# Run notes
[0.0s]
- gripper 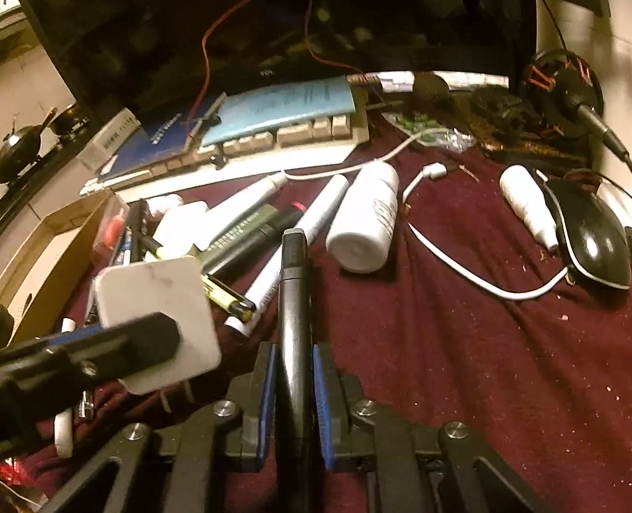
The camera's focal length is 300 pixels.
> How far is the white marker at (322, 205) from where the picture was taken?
I'd estimate 20.3 cm.
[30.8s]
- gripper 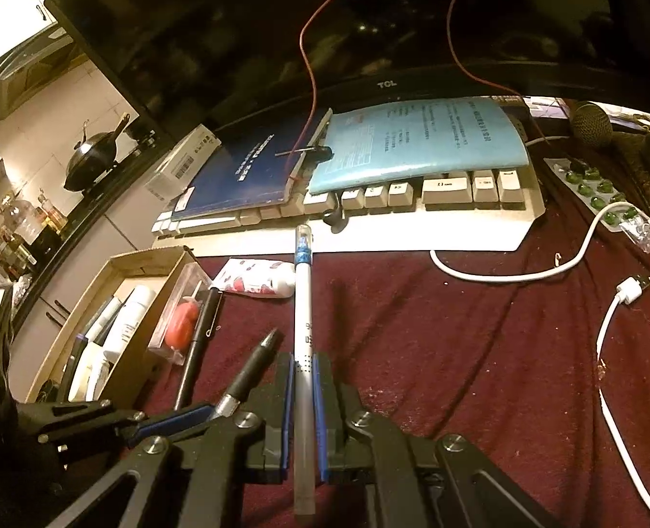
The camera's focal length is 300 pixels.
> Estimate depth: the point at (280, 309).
It's roughly 20.6 cm from the lens.
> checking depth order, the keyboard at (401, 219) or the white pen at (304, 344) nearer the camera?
The white pen is in front.
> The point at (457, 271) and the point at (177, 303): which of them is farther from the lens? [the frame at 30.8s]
The point at (177, 303) is farther.
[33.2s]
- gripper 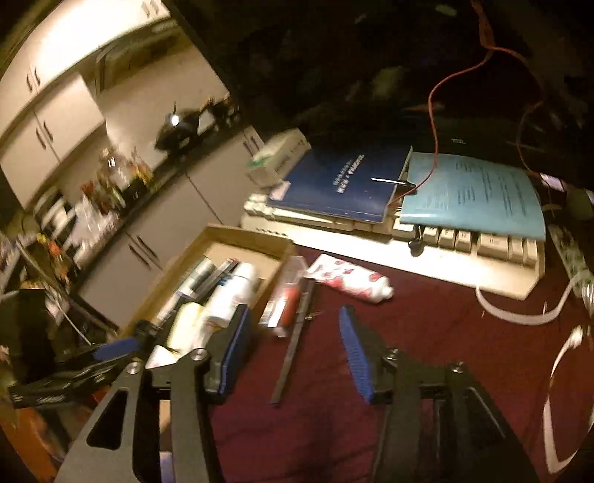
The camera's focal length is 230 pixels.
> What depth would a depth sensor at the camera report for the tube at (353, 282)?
The camera is 21.4 cm from the tube at (353, 282).
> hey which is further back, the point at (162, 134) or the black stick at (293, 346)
I think the point at (162, 134).
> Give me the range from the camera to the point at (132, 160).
96.3 cm or so.
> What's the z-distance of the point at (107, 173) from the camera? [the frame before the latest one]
Roughly 107.5 cm from the viewpoint.
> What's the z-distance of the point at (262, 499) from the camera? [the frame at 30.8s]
I'd say 11.4 cm.
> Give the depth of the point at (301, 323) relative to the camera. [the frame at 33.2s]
Maybe 21.7 cm.
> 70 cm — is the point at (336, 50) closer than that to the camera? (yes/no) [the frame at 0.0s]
yes
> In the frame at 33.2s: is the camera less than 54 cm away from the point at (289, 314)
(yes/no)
yes
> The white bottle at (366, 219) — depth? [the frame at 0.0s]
Roughly 15.3 cm.
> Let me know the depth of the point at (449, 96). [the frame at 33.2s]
Around 17.1 cm.
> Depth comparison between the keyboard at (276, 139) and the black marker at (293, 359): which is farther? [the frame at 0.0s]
The keyboard is more distant.
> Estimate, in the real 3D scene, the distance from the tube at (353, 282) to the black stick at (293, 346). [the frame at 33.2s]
Somewhere around 8.3 cm.
